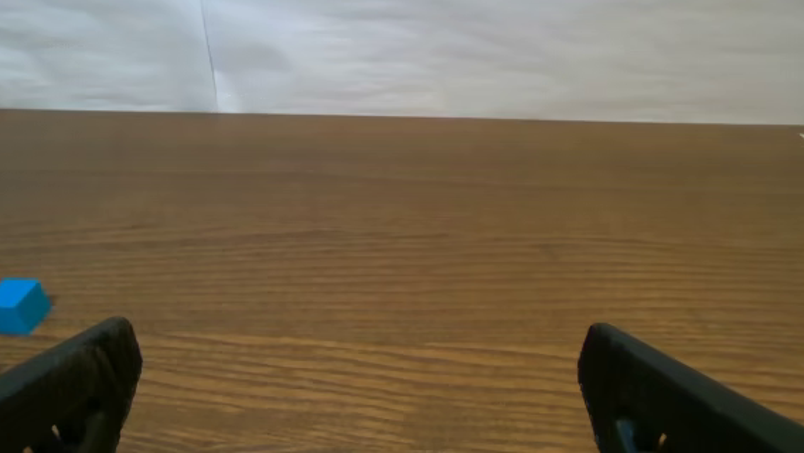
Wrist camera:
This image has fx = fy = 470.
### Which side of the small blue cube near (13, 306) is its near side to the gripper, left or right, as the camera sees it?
Right

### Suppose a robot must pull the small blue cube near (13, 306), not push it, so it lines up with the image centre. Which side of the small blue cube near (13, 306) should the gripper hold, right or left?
Right

